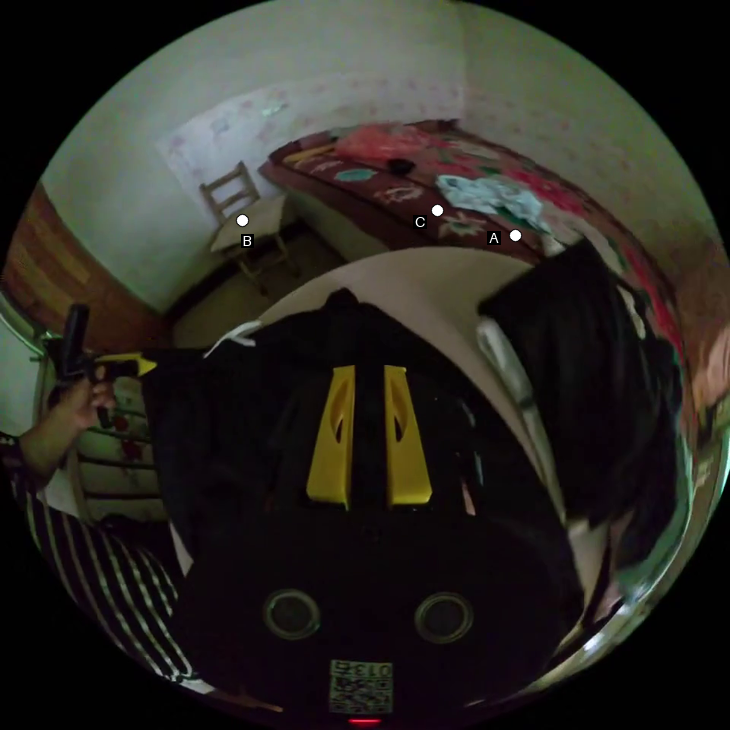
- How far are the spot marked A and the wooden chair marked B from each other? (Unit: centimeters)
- roughly 140.3 cm
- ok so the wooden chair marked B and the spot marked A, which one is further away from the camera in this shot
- the wooden chair marked B
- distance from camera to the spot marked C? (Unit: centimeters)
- roughly 46.0 cm
